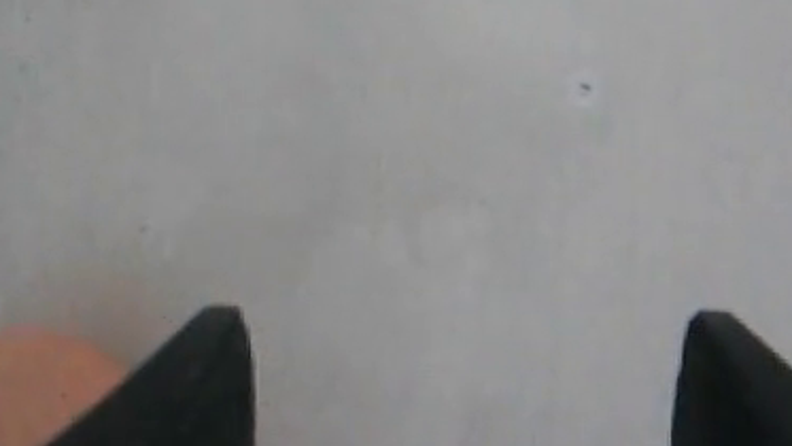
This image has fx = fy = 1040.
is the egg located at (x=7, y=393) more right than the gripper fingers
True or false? False
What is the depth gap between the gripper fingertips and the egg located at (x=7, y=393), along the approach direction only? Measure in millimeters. 53 mm or so.
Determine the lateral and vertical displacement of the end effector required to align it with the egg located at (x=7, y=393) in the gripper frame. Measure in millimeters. Shift 80 mm left and 38 mm down.
